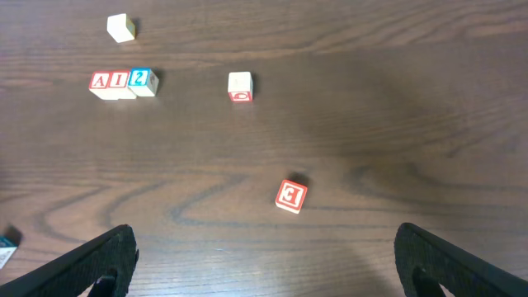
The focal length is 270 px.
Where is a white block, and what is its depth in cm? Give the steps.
Location: (120, 25)
Opposite edges: (107, 30), (134, 25)
Span in the image = √((134 - 107)² + (30 - 25)²) = 27 px
True span ≈ 4.2 cm
Distance from the camera = focal length × true span / span in the image = 270 × 4.2 / 27 = 42.0 cm
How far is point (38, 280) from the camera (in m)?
0.061
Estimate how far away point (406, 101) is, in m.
0.368
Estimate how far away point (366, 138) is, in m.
0.356
